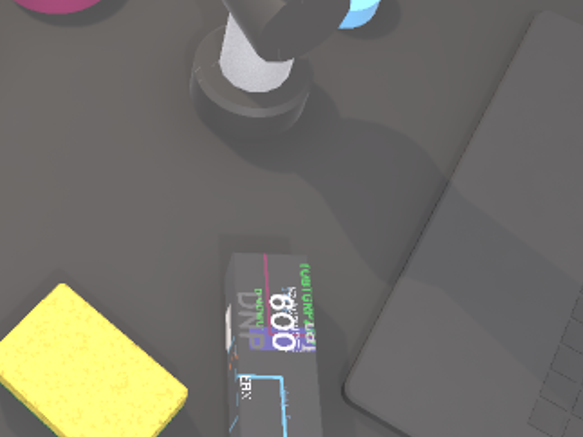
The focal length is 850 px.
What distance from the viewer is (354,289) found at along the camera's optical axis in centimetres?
54.1

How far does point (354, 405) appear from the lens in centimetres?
49.8

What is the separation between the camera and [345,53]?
0.630 metres

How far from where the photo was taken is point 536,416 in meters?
0.513

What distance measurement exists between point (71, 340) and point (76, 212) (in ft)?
0.333

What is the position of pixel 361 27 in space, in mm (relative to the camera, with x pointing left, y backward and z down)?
(-49, -644, -140)

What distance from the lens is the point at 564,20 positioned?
2.186 ft

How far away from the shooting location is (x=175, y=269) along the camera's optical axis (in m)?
0.522

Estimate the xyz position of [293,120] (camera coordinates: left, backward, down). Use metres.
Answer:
(0.000, -0.577, -0.066)

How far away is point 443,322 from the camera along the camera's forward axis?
1.737 feet

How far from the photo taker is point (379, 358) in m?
0.510

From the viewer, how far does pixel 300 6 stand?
0.472 m

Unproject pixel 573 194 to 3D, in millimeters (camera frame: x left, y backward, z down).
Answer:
(-177, -593, -16)
